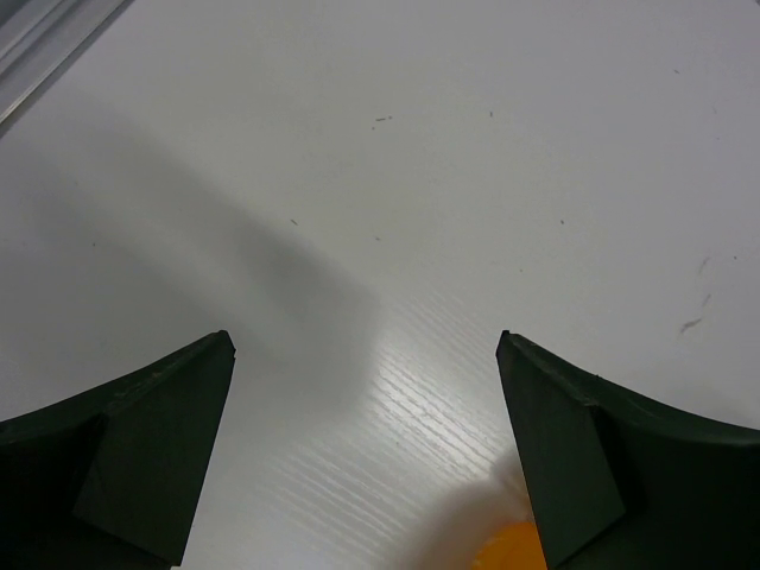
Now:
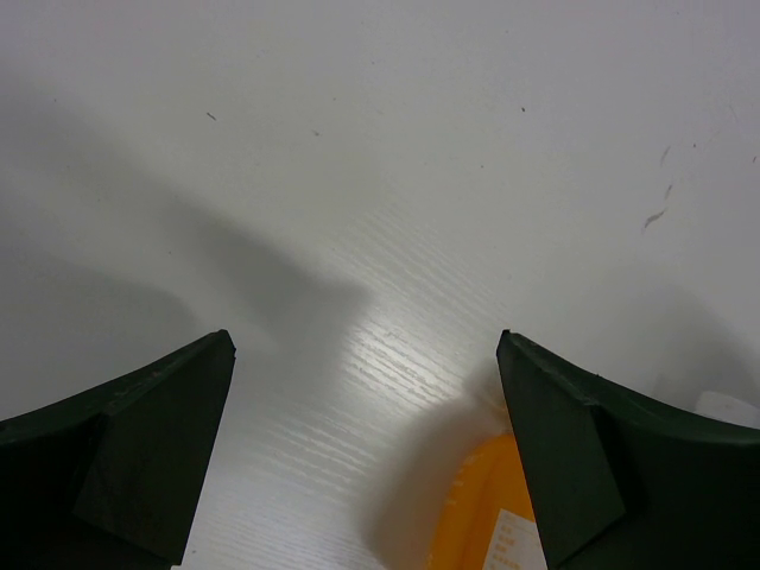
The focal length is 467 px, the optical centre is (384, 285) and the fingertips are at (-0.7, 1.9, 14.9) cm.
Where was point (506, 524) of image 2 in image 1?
out of view
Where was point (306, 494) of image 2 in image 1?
[339, 553]
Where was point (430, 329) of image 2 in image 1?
[462, 410]
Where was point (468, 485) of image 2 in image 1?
[486, 564]
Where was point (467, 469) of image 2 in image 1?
[486, 550]
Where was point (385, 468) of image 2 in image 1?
[412, 538]
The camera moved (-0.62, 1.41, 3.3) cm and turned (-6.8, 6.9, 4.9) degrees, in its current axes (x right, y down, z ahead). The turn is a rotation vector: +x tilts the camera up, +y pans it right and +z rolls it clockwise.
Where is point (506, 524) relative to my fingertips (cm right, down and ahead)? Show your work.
Same point in image 1: out of view, so can't triangulate
Estimated depth ≈ 18.1 cm
Right of the camera ≈ 4.8 cm
Down from the camera ≈ 9.4 cm
From the fingertips = (right, down, depth) - fingertips = (4.8, 9.4, 18.1) - (-0.7, 1.9, 14.9) = (5.5, 7.5, 3.2) cm
Between the fingers? no
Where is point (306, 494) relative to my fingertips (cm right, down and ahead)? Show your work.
Same point in image 1: (339, 553)
Lens distortion: small
With the camera's turn undone = (339, 553) rotated by (6.8, -6.9, -4.9) degrees = (306, 492)
Shift in y = 492 - 494 = -2 px, too small to triangulate
Estimated depth ≈ 20.5 cm
Right of the camera = (x - centre x) × depth / focal length = (306 - 384) × 20.5 / 467 = -3.4 cm
Down from the camera = (y - centre y) × depth / focal length = (494 - 285) × 20.5 / 467 = 9.2 cm
From the fingertips = (right, down, depth) - fingertips = (-3.4, 9.2, 20.5) - (-0.7, 1.9, 14.9) = (-2.7, 7.3, 5.6) cm
Between the fingers? no
